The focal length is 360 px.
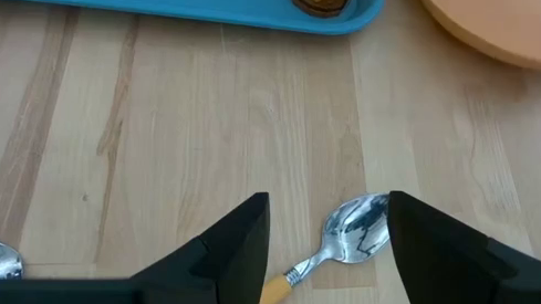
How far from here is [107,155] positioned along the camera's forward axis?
0.253m

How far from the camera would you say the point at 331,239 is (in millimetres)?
244

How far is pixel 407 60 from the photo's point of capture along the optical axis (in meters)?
0.321

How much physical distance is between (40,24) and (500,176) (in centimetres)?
38.9

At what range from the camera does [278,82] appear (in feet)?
0.961

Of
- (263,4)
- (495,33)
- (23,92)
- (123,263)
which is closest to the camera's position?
(123,263)

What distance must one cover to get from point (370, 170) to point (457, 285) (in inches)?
8.42

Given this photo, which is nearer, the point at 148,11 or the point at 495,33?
the point at 148,11

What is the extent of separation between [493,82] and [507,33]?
0.229 feet

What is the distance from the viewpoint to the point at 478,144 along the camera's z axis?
0.984ft

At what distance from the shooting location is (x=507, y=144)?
0.999 feet

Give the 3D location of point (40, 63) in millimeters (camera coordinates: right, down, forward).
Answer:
(-168, -65, 270)

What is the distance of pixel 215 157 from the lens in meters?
0.263

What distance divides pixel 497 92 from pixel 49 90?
0.377 m

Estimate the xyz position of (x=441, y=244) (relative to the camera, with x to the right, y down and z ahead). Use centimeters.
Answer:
(3.5, 1.9, 7.2)

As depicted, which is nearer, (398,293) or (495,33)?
(398,293)

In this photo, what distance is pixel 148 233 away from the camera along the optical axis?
238mm

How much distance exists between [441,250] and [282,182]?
193mm

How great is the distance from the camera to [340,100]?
296 mm

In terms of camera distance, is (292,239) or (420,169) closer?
(292,239)

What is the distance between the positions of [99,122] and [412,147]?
0.788ft

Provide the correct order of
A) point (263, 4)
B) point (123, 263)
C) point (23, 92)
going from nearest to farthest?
point (123, 263) → point (23, 92) → point (263, 4)

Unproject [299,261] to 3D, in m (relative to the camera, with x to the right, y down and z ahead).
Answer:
(0.020, 0.075, 0.245)
